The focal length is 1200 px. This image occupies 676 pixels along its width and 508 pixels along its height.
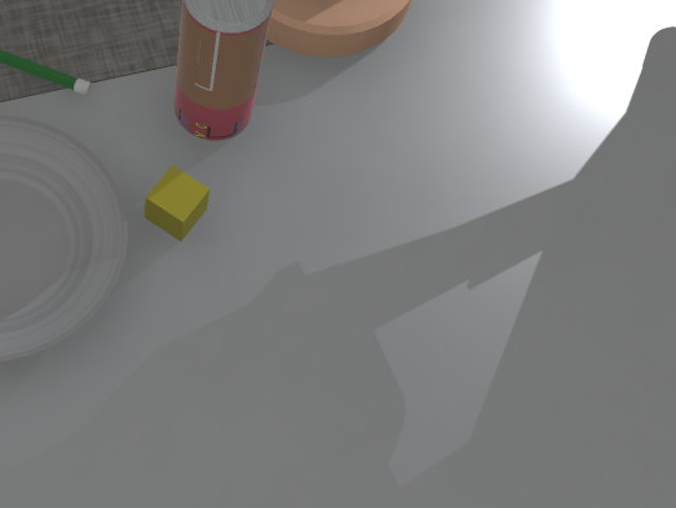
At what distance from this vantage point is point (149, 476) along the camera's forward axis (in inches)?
27.60

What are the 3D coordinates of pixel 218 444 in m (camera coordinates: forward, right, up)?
(0.715, -0.071, -0.113)

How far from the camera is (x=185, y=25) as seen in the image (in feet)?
2.294

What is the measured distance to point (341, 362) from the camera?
749 millimetres

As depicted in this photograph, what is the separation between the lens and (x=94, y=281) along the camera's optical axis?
727 millimetres

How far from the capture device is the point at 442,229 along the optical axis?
0.800 meters

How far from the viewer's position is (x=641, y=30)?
0.895 metres

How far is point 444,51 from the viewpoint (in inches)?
33.82

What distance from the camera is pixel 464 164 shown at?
823mm

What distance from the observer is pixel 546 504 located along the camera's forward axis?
2.408 feet
